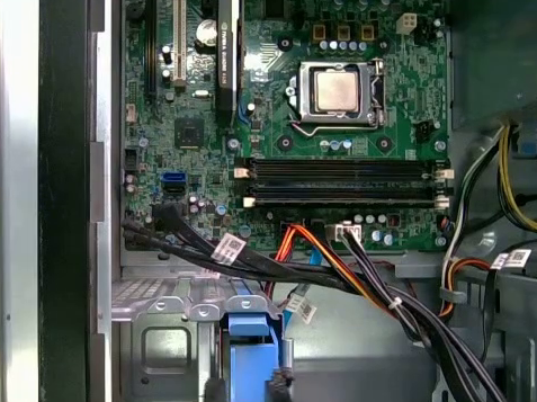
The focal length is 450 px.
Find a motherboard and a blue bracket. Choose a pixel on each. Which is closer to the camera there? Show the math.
Motherboard: at (285, 69), depth: about 33.4 cm
Blue bracket: at (253, 362), depth: about 19.1 cm
Depths: 19.1 < 33.4
Answer: blue bracket
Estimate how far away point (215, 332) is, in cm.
19.5
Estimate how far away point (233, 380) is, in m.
0.190
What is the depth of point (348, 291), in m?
0.283
